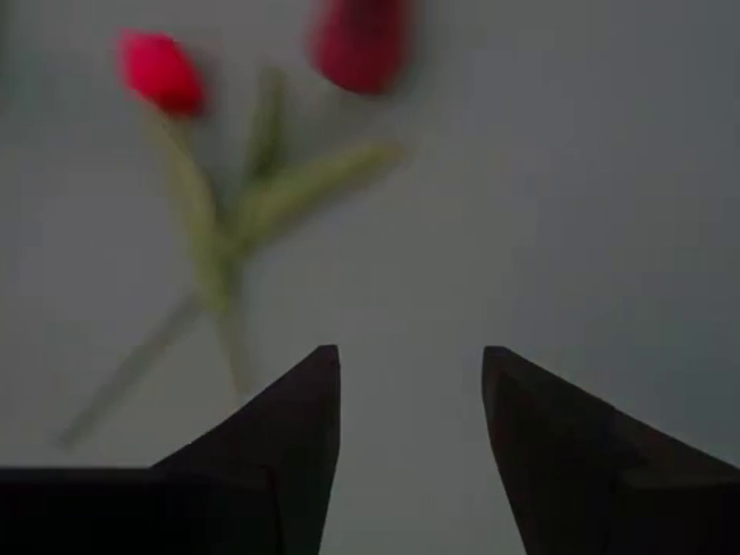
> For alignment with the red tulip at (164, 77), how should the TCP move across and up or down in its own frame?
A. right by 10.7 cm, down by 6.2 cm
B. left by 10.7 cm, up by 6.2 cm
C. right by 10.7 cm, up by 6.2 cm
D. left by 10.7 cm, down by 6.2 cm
B
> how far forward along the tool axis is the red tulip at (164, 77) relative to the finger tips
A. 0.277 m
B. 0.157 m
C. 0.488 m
B
